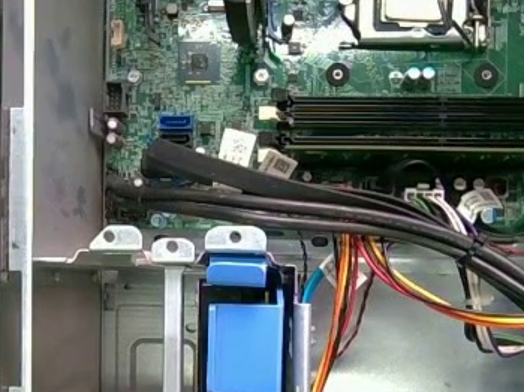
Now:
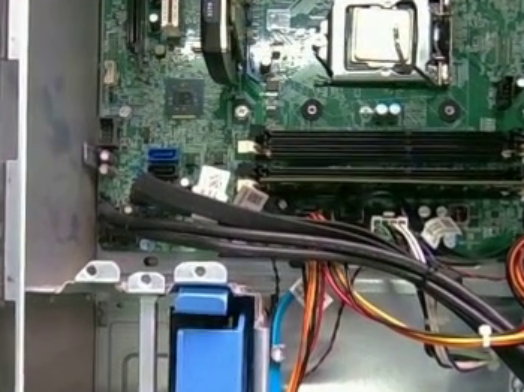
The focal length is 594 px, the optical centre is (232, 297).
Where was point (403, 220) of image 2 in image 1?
[439, 193]
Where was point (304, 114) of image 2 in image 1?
[329, 79]
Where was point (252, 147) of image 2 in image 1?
[274, 113]
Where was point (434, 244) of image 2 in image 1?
[471, 219]
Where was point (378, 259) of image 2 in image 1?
[418, 232]
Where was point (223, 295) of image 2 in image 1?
[262, 264]
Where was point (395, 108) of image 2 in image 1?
[429, 72]
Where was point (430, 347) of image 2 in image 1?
[471, 330]
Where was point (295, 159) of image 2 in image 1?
[320, 127]
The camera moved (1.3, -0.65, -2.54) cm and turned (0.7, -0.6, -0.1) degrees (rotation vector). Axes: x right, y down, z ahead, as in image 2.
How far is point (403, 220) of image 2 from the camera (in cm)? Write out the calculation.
Match in image 1: (439, 193)
Lens distortion: small
Corrected for the turn = (439, 193) rotated by (-0.7, 0.6, 0.1) degrees = (446, 200)
Parallax in x = 446 - 403 = 43 px
Pixels from centre = 446 - 232 = 214 px
Depth = (focal length * move right - pixels from centre * move ahead) / parallax = (594 * 1.3 - 214 * (-2.54)) / 43 = (772.2 - (-543.56)) / 43 = 1315.76 / 43 = 30.6 cm
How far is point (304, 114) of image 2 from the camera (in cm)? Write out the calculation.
Match in image 1: (329, 79)
Lens distortion: small
Corrected for the turn = (329, 79) rotated by (-0.7, 0.6, 0.1) degrees = (335, 87)
Parallax in x = 335 - 304 = 31 px
Pixels from centre = 335 - 232 = 103 px
Depth = (focal length * move right - pixels from centre * move ahead) / parallax = (594 * 1.3 - 103 * (-2.54)) / 31 = (772.2 - (-261.62)) / 31 = 1033.82 / 31 = 33.3 cm
